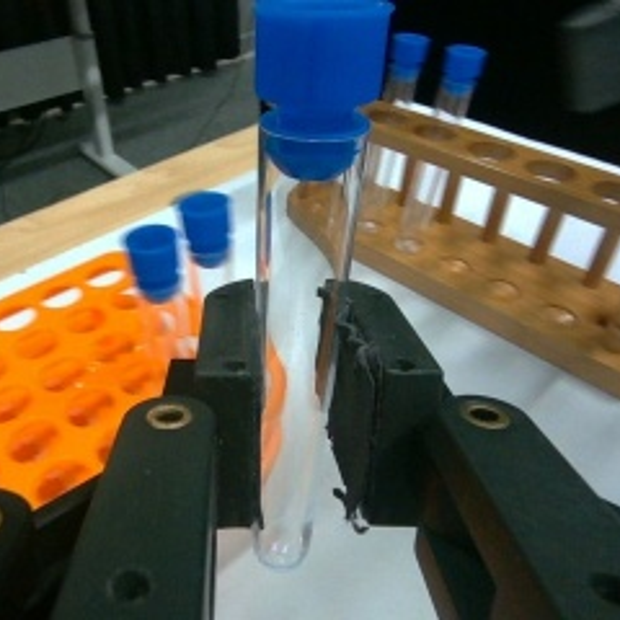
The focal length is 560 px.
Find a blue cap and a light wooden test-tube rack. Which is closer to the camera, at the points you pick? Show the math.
Blue cap: pixel (205, 205), depth ≈ 16.9 cm
Light wooden test-tube rack: pixel (600, 326), depth ≈ 27.7 cm
Depths: 16.9 < 27.7
Answer: blue cap
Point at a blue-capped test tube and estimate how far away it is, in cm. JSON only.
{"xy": [463, 68], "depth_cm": 26.4}
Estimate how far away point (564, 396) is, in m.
0.263
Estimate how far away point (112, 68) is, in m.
2.171
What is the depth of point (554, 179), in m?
0.262
